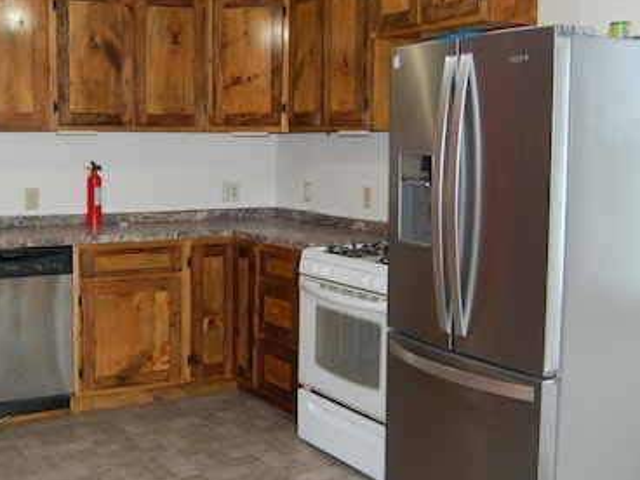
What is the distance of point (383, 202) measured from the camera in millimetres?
4512

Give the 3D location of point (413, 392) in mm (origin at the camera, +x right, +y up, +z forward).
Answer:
(320, -529, 3035)

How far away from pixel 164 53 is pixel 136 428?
6.60 feet

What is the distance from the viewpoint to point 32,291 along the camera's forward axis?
402 cm

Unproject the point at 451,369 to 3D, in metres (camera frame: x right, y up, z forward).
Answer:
(0.42, -0.42, 2.84)

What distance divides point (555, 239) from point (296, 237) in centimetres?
189

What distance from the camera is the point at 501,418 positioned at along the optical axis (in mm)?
2687

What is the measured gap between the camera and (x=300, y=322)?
13.0 feet

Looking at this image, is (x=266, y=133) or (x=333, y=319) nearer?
(x=333, y=319)

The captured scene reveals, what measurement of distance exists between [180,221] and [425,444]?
251cm

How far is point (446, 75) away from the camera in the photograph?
9.12 feet

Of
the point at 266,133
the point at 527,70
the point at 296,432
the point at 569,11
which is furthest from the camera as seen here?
the point at 266,133

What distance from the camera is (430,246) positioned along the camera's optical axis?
2910 millimetres

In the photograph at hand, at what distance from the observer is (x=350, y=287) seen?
350 centimetres

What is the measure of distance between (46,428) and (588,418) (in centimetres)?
254

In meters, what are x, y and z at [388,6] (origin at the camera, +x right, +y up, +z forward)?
(0.31, 1.06, 3.92)

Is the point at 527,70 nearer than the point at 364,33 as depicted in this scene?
Yes

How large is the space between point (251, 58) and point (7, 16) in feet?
4.32

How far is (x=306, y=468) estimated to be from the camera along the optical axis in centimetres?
364

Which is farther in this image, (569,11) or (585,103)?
(569,11)

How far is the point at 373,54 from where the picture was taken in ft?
13.3

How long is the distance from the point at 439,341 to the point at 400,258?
34cm

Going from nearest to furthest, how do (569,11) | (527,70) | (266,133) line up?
(527,70) < (569,11) < (266,133)
